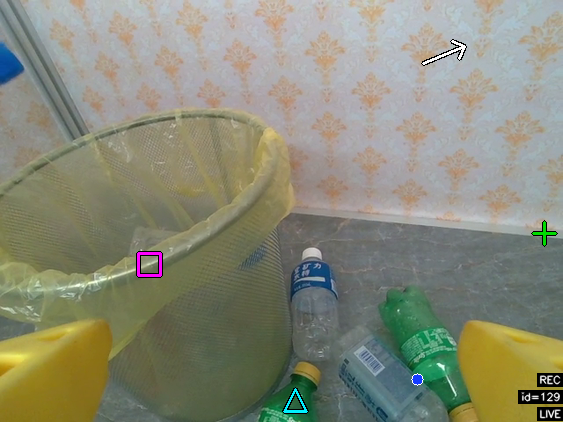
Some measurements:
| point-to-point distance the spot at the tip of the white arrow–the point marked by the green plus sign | 32.8 centimetres. |
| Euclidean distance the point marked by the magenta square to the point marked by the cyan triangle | 24.0 centimetres. |
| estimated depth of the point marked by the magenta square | 20.1 centimetres. |
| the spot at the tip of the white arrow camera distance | 45.9 centimetres. |
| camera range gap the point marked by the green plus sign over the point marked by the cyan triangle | 20.0 centimetres. |
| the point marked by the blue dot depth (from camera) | 34.8 centimetres. |
